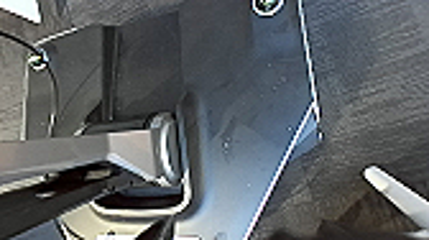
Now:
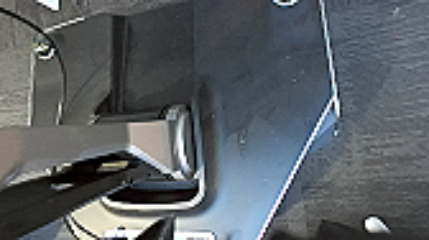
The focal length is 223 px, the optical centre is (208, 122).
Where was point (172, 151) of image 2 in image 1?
[156, 159]
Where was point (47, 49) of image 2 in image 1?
[39, 60]
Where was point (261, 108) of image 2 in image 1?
[244, 115]
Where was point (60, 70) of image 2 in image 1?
[50, 80]
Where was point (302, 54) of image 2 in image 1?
[283, 63]
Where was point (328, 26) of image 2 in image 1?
[307, 36]
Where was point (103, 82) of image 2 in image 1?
[93, 92]
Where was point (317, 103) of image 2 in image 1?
[298, 110]
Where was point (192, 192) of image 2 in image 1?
[179, 197]
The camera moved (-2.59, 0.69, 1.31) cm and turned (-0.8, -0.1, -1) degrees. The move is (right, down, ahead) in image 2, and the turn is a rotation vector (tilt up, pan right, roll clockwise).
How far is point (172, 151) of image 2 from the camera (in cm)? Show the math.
Same point in image 1: (156, 159)
Lens distortion: small
Without the rotation = (156, 159) rotated by (0.8, 0.1, 1) degrees = (156, 155)
Shift in x = 156 - 172 = -16 px
Pixels from centre = 156 - 208 = -52 px
Depth = (focal length * move right - pixels from centre * move ahead) / shift = (223 * (-2.59) - (-52) * 1.31) / (-16) = (-577.57 - (-68.12)) / (-16) = -509.45 / (-16) = 31.8 cm
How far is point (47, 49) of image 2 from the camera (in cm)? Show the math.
Same point in image 1: (39, 60)
Lens distortion: small
Without the rotation = (39, 60) rotated by (0.8, 0.1, 1) degrees = (40, 54)
Shift in x = 40 - 47 = -7 px, too small to triangulate
Depth by eye ≈ 51.3 cm
